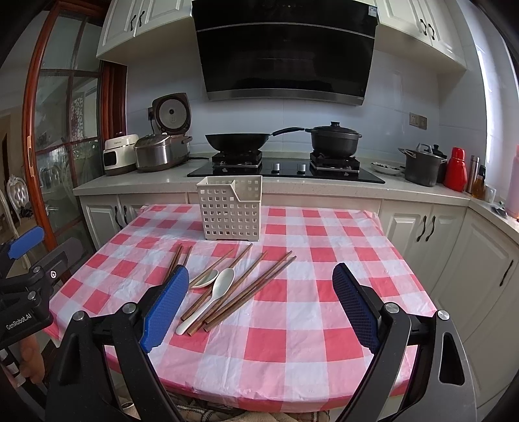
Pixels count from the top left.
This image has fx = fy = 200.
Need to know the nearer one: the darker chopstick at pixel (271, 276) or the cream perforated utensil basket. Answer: the darker chopstick
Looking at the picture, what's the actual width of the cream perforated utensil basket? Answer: ~14.5 cm
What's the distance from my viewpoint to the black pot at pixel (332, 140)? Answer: ~78.5 cm
